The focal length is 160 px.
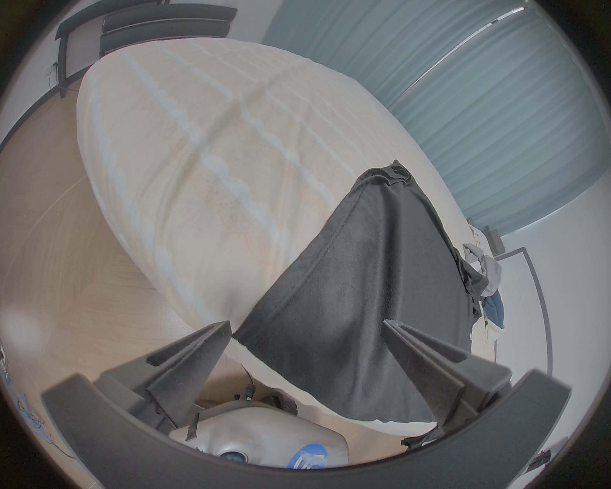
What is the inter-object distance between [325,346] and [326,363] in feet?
0.045

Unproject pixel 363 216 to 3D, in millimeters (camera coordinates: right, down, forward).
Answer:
(65, -30, 173)

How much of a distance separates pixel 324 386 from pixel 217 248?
0.396 ft

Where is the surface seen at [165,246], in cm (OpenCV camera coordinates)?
(-8.4, 0.2, 8.2)

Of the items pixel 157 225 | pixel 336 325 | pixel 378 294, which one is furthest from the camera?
pixel 378 294

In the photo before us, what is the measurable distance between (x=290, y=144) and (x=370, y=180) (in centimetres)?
12.0

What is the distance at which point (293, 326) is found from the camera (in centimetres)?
9.8

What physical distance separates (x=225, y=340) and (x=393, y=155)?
480 mm

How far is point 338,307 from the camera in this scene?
118 millimetres

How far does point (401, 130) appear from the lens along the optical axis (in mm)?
717

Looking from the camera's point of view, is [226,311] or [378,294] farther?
[378,294]

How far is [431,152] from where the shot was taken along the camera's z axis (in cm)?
108.9

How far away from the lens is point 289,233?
125mm

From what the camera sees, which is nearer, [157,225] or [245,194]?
[157,225]

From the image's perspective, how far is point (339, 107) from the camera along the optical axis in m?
0.303

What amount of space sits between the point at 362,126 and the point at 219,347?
1.474 feet

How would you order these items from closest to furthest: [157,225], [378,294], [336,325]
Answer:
[157,225] < [336,325] < [378,294]

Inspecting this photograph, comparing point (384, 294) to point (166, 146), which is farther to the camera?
point (384, 294)

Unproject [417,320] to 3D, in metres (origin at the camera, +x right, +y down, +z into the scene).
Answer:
(0.142, 0.096, 0.170)

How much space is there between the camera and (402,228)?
201 mm

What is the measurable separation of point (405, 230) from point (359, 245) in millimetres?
124

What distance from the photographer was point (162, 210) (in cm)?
8.4

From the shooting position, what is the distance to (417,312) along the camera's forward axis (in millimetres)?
175
